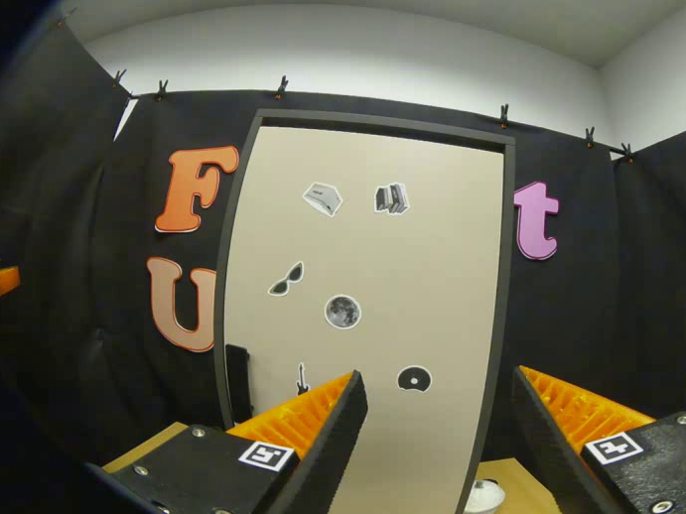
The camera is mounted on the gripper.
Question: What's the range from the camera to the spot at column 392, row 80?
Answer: The spot at column 392, row 80 sits about 158.0 centimetres away.

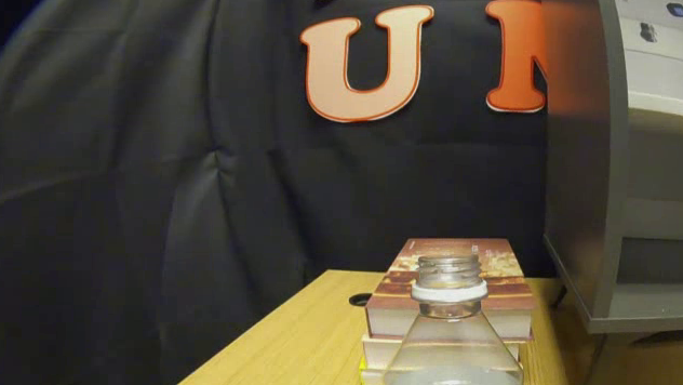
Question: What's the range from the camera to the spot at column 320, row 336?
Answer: The spot at column 320, row 336 sits about 50.6 centimetres away.

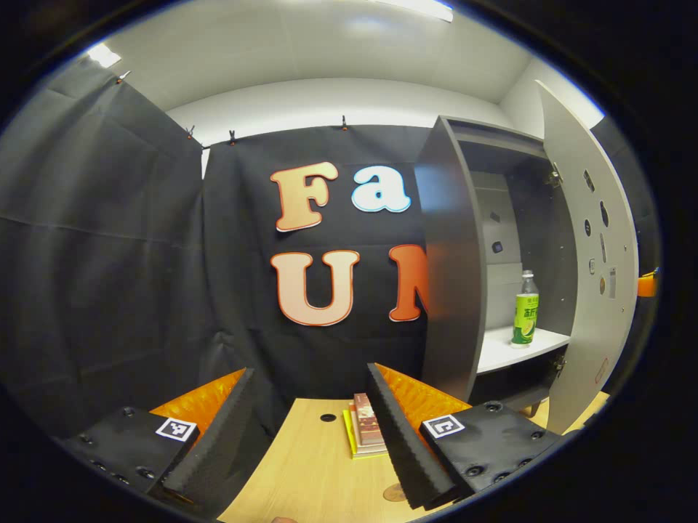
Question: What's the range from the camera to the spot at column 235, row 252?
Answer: The spot at column 235, row 252 sits about 90.9 centimetres away.

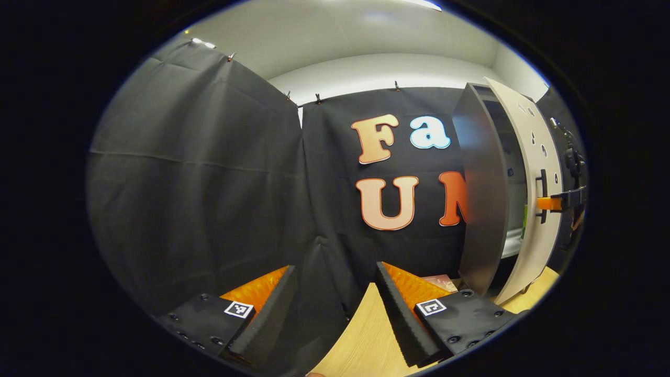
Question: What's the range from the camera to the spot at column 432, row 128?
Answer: The spot at column 432, row 128 sits about 81.6 centimetres away.

